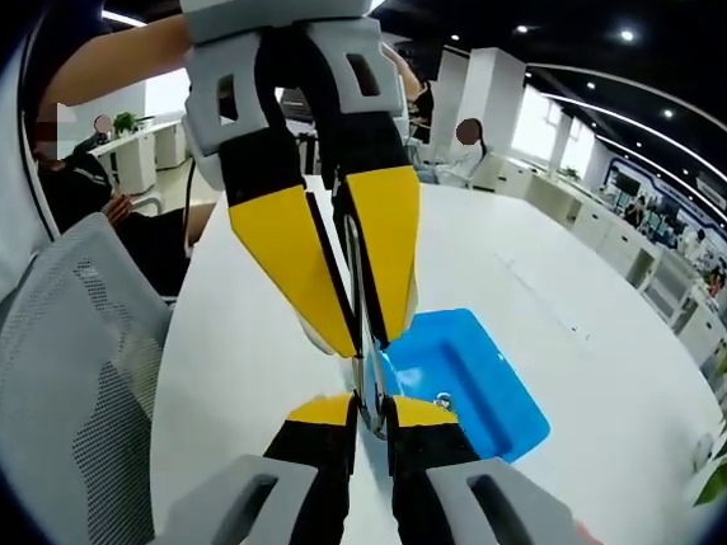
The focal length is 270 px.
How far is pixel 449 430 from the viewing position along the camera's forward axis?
0.241ft

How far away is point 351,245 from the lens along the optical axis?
0.07m

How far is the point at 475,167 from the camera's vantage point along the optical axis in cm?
204.0

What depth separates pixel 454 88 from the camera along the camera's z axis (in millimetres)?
3546

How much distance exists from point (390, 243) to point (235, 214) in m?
0.04

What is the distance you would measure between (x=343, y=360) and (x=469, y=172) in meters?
2.23

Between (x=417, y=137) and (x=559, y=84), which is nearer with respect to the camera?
(x=417, y=137)

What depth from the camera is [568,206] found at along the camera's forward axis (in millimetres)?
2525

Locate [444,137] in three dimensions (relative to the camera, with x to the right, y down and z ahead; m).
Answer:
(1.348, -2.299, 4.024)

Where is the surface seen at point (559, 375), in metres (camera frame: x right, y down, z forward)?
(0.267, 0.141, 0.276)

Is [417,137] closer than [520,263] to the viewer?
No

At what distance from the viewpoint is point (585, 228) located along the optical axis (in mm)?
1805

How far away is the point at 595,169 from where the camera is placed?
3.69m

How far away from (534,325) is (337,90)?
0.42m

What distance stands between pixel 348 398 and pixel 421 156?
2.86 m

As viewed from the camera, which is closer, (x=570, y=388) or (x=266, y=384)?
(x=266, y=384)

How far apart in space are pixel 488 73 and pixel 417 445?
4.58 m

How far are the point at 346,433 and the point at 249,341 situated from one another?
22.9cm

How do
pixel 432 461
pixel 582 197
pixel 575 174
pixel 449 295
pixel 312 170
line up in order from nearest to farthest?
1. pixel 432 461
2. pixel 449 295
3. pixel 312 170
4. pixel 582 197
5. pixel 575 174

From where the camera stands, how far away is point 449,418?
8.0cm

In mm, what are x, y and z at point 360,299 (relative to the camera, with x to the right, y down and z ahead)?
(-1, 7, 73)

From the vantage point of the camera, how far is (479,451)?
0.636 feet

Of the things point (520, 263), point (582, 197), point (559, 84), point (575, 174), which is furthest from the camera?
point (575, 174)
